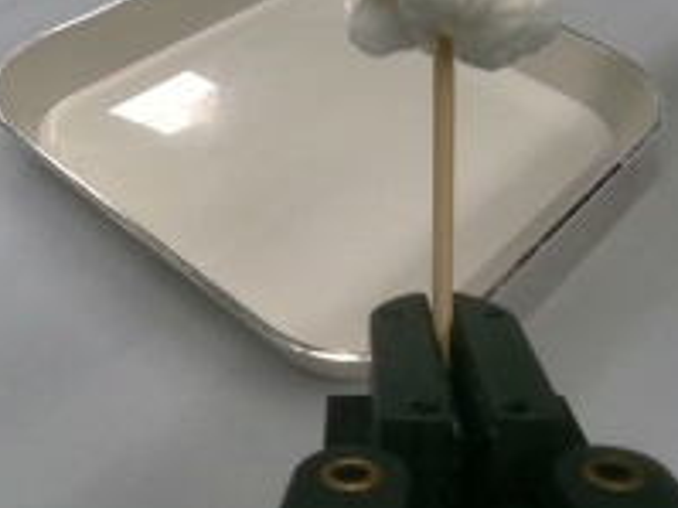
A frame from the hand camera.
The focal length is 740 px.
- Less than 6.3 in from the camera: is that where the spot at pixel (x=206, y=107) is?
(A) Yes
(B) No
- B
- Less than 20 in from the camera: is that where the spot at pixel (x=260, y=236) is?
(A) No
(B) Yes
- B
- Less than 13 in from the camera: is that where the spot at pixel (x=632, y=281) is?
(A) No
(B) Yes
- B
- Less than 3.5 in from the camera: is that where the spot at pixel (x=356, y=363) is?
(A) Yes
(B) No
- B
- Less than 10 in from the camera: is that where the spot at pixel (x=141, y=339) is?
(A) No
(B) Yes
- B
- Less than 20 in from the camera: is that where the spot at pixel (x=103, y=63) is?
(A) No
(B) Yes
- B
